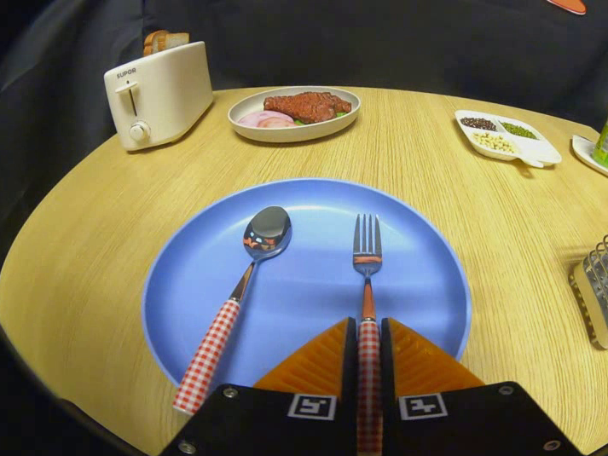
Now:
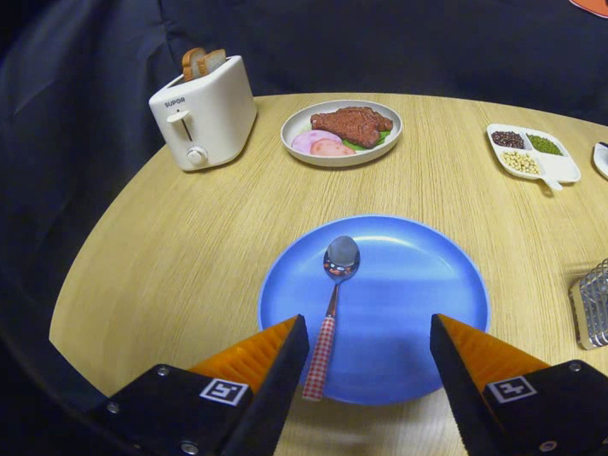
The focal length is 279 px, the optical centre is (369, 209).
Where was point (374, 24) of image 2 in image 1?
[343, 17]
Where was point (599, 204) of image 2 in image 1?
[586, 187]
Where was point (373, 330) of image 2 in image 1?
[297, 325]
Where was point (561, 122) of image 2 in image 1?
[535, 117]
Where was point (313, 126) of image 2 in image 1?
[265, 107]
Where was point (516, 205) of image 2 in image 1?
[491, 185]
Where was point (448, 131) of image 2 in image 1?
[413, 116]
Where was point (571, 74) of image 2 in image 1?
[545, 71]
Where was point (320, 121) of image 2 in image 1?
[273, 103]
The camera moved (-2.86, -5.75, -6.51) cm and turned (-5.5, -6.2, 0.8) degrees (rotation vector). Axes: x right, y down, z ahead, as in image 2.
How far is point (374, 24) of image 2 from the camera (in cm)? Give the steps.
In image 1: (343, 17)
Lens distortion: too large to triangulate
Depth by eye ≈ 51.3 cm
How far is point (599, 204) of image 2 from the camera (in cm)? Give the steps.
In image 1: (586, 187)
Lens distortion: too large to triangulate
Depth by eye ≈ 33.2 cm
